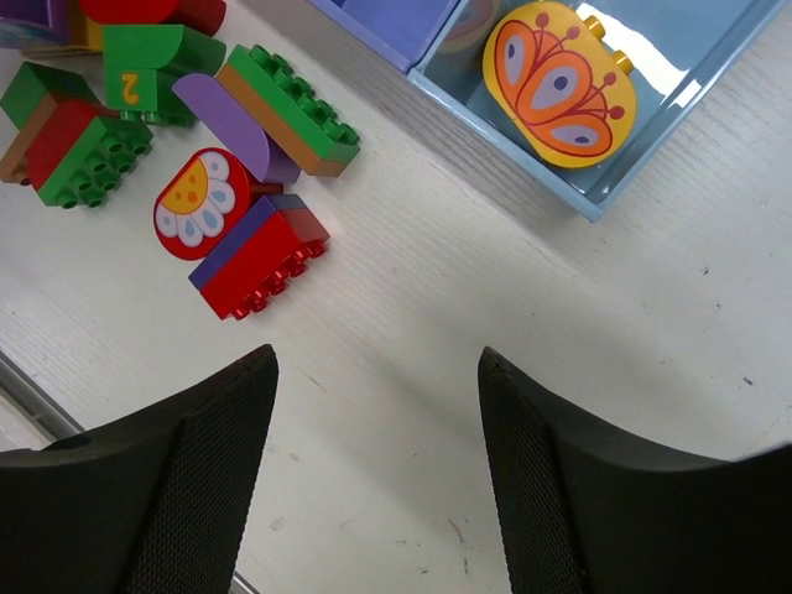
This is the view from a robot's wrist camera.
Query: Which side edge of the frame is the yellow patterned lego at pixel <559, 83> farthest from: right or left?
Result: Left
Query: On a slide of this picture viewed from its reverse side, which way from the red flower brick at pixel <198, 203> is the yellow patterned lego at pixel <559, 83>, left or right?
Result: Left
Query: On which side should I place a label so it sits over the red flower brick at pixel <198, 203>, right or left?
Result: Left
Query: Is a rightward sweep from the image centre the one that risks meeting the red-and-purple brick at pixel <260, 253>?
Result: No
